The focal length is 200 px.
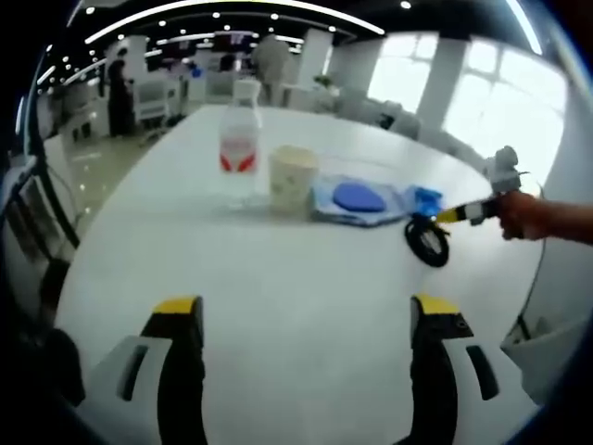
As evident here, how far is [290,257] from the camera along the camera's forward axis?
232 mm

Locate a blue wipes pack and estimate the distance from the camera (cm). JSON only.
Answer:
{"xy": [424, 200], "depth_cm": 39.0}

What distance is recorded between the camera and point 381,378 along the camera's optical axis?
0.133m

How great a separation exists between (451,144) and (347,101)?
5.068ft

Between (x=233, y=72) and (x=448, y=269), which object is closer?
(x=448, y=269)

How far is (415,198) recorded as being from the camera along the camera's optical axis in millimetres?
367

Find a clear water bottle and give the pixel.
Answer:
[241, 139]

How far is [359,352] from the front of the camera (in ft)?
0.509

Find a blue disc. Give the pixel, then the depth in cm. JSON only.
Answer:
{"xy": [356, 200], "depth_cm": 33.4}

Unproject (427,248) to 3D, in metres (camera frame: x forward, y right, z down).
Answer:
(0.283, 0.208, 0.052)

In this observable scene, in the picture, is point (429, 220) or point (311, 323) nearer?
point (311, 323)

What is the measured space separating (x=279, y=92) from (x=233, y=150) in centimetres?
257.8

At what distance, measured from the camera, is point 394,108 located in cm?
235.5

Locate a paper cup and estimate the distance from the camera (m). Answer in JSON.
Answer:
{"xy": [295, 176], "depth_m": 0.250}

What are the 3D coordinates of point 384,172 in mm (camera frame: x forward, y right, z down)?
(512, 226, -127)

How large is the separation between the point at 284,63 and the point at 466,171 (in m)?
2.356

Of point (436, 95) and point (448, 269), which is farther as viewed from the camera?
point (436, 95)

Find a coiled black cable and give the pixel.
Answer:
[429, 243]

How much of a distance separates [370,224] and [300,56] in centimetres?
567.1

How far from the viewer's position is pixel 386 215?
0.330 metres

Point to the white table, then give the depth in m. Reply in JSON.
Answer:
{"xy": [278, 306], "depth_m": 0.181}

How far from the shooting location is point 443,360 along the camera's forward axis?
0.164 ft

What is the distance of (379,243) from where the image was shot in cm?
28.3
